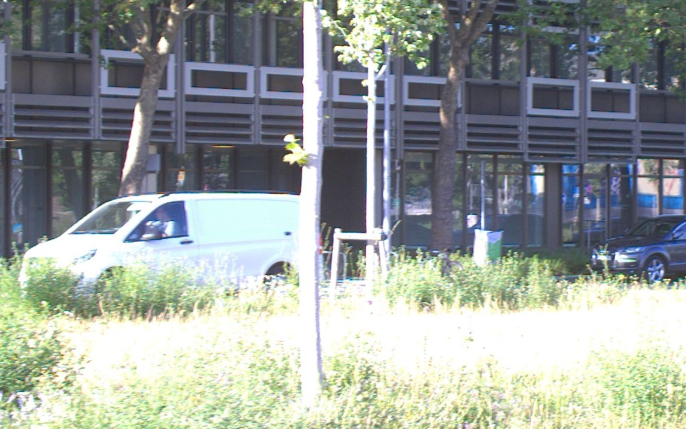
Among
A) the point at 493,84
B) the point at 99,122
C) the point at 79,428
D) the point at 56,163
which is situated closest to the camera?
the point at 79,428

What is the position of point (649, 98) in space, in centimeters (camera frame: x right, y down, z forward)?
(959, -361, 6390)

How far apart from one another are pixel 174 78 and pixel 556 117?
17.5 m

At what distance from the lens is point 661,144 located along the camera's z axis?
6429 cm

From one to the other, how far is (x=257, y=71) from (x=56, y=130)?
6952 mm

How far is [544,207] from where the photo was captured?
62.8m

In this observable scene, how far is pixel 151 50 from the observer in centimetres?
5205

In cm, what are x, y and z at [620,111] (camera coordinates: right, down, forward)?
(857, -315, 6311)

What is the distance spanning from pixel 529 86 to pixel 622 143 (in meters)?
3.64

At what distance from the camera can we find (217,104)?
5342 centimetres

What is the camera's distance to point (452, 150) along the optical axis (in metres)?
60.3

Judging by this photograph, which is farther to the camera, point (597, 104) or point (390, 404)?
point (597, 104)

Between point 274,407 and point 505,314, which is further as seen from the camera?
point 505,314

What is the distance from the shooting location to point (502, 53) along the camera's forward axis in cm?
6397

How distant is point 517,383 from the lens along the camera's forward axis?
1392 centimetres

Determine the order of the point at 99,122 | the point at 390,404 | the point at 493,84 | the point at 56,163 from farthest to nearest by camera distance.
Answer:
the point at 493,84 → the point at 56,163 → the point at 99,122 → the point at 390,404

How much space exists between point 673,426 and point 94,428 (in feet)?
11.0

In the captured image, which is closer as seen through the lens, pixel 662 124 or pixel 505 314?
pixel 505 314

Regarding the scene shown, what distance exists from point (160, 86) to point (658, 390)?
41.7 meters

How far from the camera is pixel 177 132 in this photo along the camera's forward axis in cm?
5392

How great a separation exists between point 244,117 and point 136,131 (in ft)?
10.6

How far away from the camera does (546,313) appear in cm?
2361

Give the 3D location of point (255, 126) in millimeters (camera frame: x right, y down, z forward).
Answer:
(-2304, -2304, 54391)
